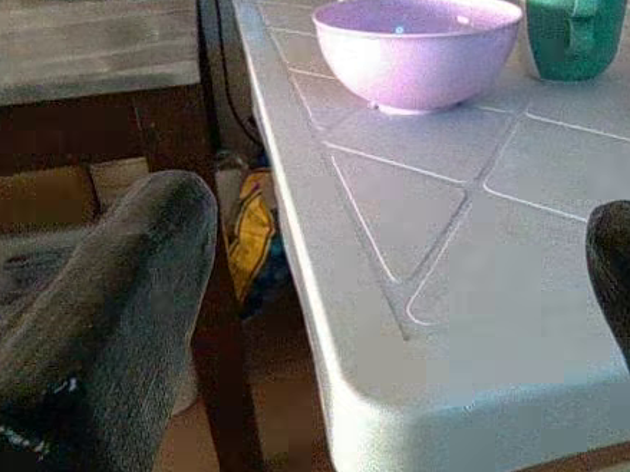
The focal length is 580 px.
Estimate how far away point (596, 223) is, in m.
0.101
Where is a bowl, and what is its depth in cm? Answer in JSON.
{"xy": [412, 53], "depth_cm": 33.9}
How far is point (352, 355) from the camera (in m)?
0.203
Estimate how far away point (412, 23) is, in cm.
45.1
